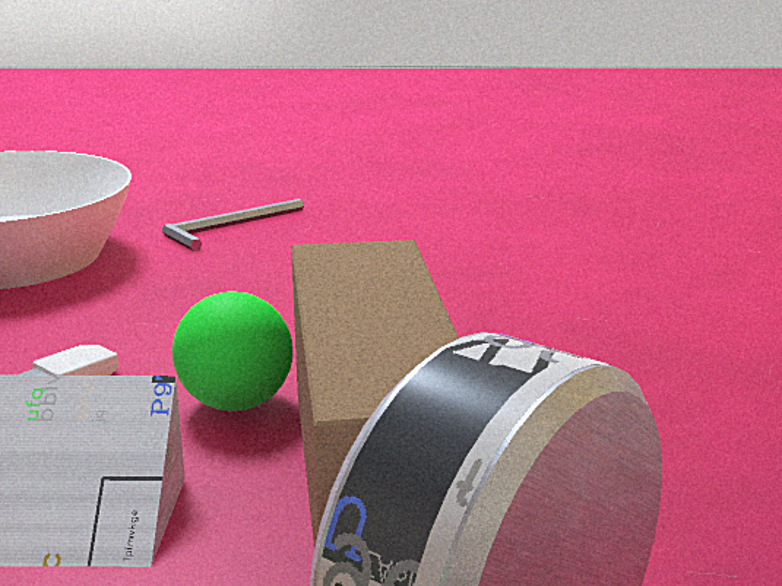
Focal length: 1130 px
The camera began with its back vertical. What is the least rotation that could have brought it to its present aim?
21 degrees.

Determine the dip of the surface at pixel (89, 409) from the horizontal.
37 degrees.

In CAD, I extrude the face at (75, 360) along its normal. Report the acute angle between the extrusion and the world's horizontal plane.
89 degrees.

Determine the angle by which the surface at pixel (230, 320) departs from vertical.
53 degrees.

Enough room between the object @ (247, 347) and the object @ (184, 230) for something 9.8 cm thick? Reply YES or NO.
YES.

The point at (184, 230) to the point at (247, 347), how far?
21.0 cm.

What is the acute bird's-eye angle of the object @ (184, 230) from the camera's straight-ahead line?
53 degrees.

